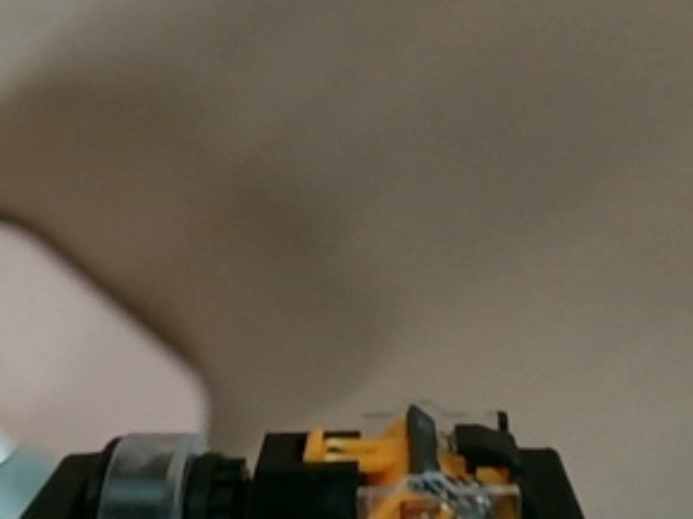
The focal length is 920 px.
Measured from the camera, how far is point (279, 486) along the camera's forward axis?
14.0 cm

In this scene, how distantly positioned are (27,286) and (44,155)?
2.58 inches

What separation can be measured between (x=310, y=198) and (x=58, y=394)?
0.151 m

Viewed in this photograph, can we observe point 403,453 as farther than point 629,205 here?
No

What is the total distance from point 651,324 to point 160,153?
27.6 cm

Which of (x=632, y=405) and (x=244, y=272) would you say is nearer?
(x=244, y=272)

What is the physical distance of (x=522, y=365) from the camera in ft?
1.743

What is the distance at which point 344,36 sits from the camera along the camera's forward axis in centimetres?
40.7

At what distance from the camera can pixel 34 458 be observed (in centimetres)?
39.5

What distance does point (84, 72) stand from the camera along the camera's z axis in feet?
1.413

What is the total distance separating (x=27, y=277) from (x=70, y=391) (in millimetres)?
64

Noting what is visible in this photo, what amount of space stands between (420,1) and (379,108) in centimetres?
5.8

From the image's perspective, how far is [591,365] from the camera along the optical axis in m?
0.527

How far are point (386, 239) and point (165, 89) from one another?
0.136 m

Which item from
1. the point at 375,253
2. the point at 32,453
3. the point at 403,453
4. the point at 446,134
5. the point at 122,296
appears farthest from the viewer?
the point at 122,296

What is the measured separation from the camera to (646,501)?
1.970ft

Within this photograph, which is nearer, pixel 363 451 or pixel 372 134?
pixel 363 451

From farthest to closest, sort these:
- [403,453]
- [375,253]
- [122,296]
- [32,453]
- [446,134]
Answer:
[122,296], [375,253], [446,134], [32,453], [403,453]

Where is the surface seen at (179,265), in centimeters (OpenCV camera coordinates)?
(-9.0, 0.2, 50.4)

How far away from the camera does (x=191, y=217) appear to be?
1.583 ft

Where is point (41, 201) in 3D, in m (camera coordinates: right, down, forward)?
(-0.159, -0.031, 0.484)

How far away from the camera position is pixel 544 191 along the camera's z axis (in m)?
0.452

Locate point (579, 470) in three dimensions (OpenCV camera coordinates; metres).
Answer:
(0.145, 0.129, 0.585)
